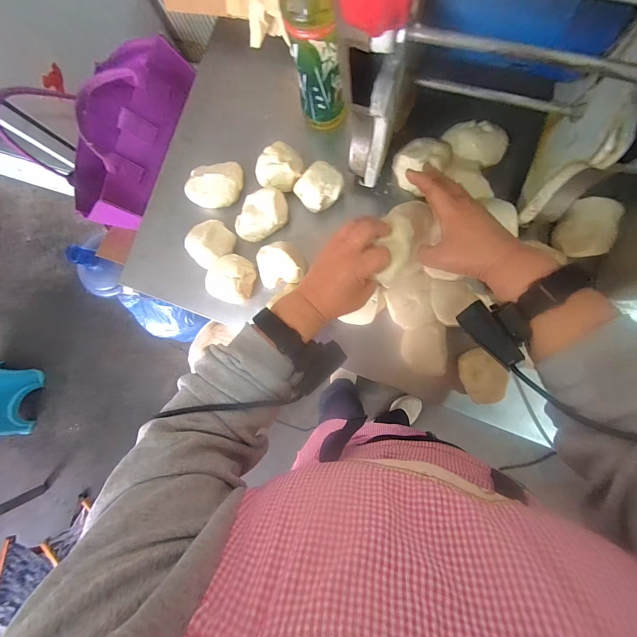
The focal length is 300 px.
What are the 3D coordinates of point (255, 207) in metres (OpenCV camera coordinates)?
(-0.095, -0.167, 0.447)

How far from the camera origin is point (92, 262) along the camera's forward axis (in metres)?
1.008

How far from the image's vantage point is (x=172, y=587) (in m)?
0.148

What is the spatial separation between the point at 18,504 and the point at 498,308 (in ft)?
6.279

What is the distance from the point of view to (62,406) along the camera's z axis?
4.687 ft

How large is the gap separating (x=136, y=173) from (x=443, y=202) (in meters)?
0.571

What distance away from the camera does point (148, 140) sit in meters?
0.568

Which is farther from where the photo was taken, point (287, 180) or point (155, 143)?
point (155, 143)

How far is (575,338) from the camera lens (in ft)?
0.802

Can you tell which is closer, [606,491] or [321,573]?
[321,573]

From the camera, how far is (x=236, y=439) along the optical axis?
28.9cm

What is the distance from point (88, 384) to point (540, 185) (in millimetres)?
1849

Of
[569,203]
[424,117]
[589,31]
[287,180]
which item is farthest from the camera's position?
[424,117]

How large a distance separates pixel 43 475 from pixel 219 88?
5.799 ft

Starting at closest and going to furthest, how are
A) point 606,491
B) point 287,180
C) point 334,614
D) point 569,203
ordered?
point 334,614 < point 606,491 < point 569,203 < point 287,180

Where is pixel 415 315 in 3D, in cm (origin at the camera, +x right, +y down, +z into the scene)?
(13.5, -0.4, 41.5)

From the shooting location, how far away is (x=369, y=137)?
1.248ft

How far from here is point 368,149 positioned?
393mm

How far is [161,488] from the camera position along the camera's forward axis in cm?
21.8

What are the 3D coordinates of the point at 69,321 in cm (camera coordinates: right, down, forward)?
(-120.4, 1.5, 144.7)

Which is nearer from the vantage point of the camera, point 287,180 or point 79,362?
point 287,180

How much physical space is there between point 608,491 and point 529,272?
0.180 meters

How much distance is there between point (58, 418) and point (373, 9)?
1.884 metres
